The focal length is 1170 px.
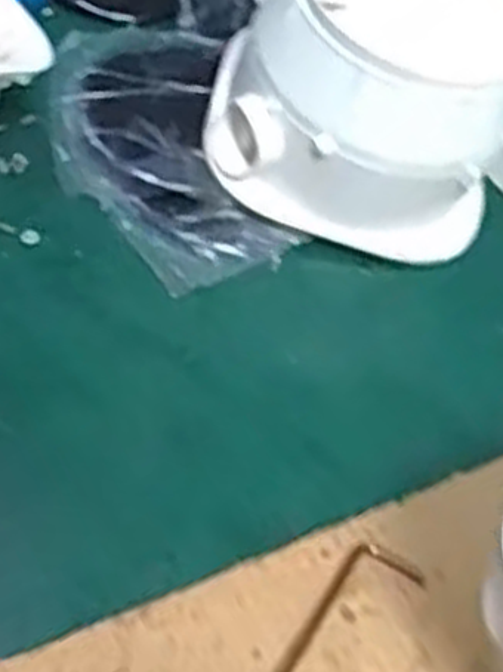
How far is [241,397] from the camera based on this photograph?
508 mm

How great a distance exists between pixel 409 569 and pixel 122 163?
0.226 meters

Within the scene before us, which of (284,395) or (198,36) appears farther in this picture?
(198,36)

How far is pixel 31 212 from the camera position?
1.777 feet

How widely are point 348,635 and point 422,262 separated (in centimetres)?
19.4

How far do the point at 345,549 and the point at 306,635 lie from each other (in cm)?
3.7

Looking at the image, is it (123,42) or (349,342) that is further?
(123,42)

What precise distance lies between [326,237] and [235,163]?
0.180 ft

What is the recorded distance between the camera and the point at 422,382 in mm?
524

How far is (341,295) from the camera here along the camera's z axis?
21.36 inches

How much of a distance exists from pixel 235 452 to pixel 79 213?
0.135 m

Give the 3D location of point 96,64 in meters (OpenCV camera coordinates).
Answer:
(-0.080, -0.141, 0.597)

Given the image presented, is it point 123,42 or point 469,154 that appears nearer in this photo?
point 469,154

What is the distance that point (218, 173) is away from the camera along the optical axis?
21.58 inches

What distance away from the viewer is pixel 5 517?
1.590ft

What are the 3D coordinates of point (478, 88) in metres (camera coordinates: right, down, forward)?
(0.096, -0.106, 0.502)

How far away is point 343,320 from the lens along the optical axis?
53.6 cm

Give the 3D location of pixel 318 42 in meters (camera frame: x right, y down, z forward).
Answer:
(0.029, -0.126, 0.498)

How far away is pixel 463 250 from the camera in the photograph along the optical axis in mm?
572

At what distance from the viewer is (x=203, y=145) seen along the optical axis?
558 mm

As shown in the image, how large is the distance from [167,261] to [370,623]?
18.4 cm
